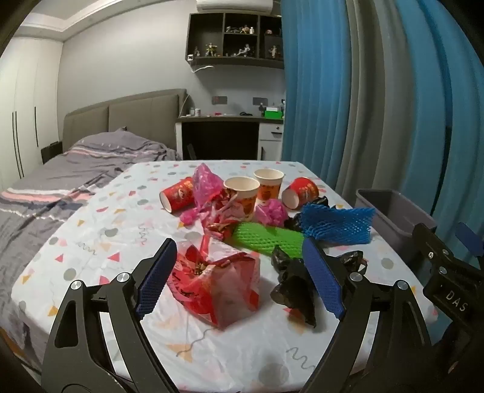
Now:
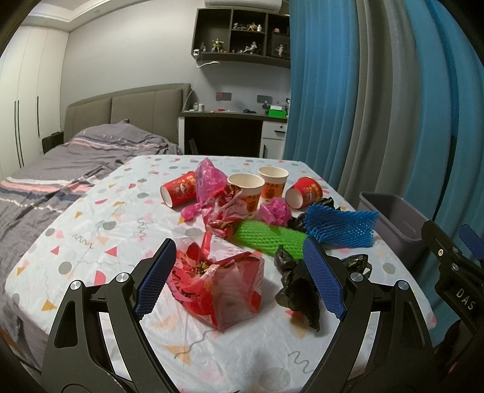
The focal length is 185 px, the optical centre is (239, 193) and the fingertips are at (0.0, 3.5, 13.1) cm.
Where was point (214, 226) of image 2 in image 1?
[211, 229]
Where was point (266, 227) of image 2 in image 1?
[262, 228]
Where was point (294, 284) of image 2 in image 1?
[289, 282]
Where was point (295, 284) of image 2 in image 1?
[290, 282]
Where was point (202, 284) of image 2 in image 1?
[200, 283]
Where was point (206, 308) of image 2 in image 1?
[205, 307]
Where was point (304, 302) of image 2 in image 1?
[302, 300]
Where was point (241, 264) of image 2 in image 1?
[238, 264]
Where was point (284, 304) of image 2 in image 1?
[280, 302]
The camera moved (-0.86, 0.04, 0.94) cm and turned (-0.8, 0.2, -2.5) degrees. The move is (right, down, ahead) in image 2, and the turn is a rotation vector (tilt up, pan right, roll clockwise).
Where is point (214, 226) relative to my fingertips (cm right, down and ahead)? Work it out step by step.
Match in image 1: (211, 229)
Lens distortion: small
With the camera's turn undone = (211, 229) rotated by (0.8, -0.2, 2.5) degrees = (209, 225)
Disparity in x = 209 - 214 = -5 px, too small to triangulate
Estimated depth ≈ 29.5 cm
Right of the camera ≈ -4.2 cm
Down from the camera ≈ 5.4 cm
From the fingertips = (right, down, depth) - fingertips = (-4.2, 5.4, 29.5) - (0.0, 3.5, 13.1) = (-4.2, 1.9, 16.4) cm
Would the fingertips close on that exact spot? no
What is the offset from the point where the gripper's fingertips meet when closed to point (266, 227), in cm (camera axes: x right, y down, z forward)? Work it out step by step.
Match in image 1: (262, 228)
Lens distortion: small
With the camera's turn undone = (262, 228) rotated by (0.8, -0.2, 2.5) degrees = (260, 226)
Disparity in x = 260 - 266 = -6 px, too small to triangulate
Estimated depth ≈ 30.6 cm
Right of the camera = (x - centre x) · depth / focal length = (266 - 239) · 30.6 / 185 = 4.5 cm
Down from the camera = (y - centre y) · depth / focal length = (227 - 193) · 30.6 / 185 = 5.6 cm
From the fingertips = (right, down, depth) - fingertips = (4.5, 5.6, 30.6) - (0.0, 3.5, 13.1) = (4.5, 2.1, 17.5) cm
Would the fingertips close on that exact spot? no
